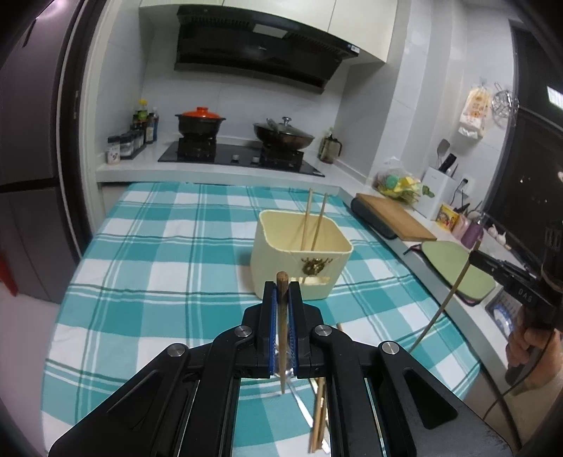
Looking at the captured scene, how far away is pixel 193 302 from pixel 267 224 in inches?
8.12

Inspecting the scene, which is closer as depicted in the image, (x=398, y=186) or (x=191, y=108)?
(x=398, y=186)

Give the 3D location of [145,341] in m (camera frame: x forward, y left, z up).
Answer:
(0.253, 0.204, -0.165)

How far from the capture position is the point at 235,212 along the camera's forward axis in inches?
25.03

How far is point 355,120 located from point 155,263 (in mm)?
1264

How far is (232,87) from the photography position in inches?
40.69

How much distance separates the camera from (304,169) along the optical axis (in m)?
1.010

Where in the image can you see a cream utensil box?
(299,254)

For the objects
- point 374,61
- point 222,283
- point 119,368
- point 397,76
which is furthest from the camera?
point 374,61

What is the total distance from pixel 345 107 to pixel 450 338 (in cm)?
136.0

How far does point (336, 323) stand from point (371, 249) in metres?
0.331

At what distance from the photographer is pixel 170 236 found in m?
0.476

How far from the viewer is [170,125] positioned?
1.048m

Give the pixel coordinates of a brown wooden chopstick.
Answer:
[282, 327]

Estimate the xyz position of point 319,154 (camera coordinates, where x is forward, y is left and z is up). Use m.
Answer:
(1.405, -0.274, 0.536)

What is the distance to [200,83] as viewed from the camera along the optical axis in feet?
3.158

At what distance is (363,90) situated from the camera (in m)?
1.016

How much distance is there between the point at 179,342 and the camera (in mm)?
274

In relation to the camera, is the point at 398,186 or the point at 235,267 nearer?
the point at 235,267
